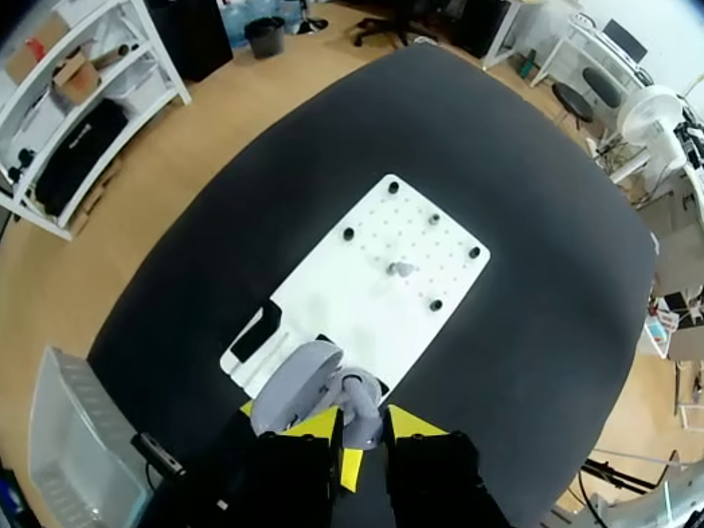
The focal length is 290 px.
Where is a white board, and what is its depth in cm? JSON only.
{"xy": [344, 294], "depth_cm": 29.6}
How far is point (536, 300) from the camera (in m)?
0.324
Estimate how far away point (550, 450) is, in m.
0.297
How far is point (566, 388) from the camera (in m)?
0.312
